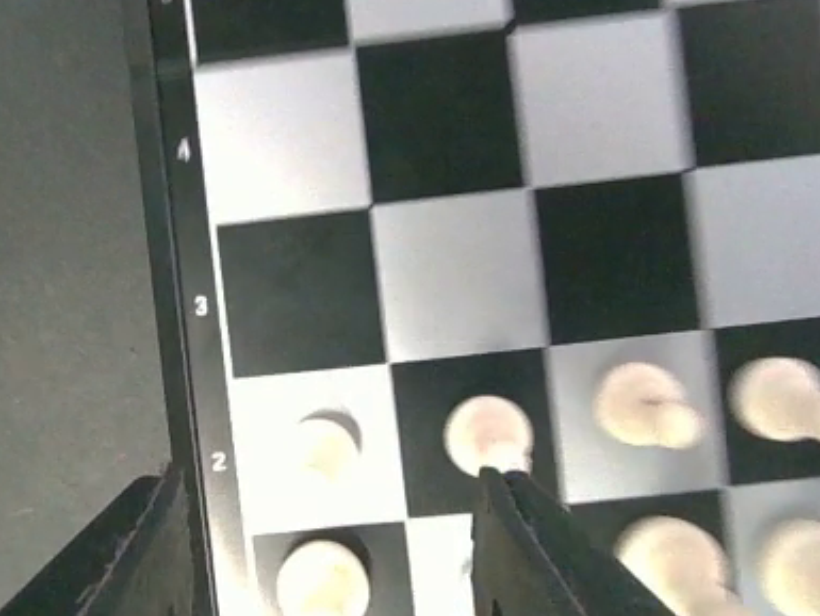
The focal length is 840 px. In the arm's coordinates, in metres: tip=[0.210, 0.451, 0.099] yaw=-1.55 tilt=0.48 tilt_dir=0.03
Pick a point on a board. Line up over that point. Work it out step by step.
Board: at (580, 47)
Going straight down, the gripper lands at: (333, 402)
Offset right in the image ≈ 0.050 m
Offset up in the image ≈ 0.070 m
Image right, in the arm's axes = (cos(yaw), sin(yaw)) = (cos(-1.55), sin(-1.55)) = (0.021, -1.000)
Image up, in the arm's axes = (-sin(yaw), cos(yaw)) = (1.000, 0.021)
Move = offset right × image right + offset up × image up = 0.050 × (0.021, -1.000) + 0.070 × (1.000, 0.021) = (0.071, -0.049) m
Target = tip + move = (0.210, 0.451) + (0.071, -0.049) = (0.281, 0.402) m
Distance to move = √(0.071² + (-0.049)²) = 0.086 m
Lined up to begin with (within 0.02 m)? 0.086 ≥ 0.02, so no
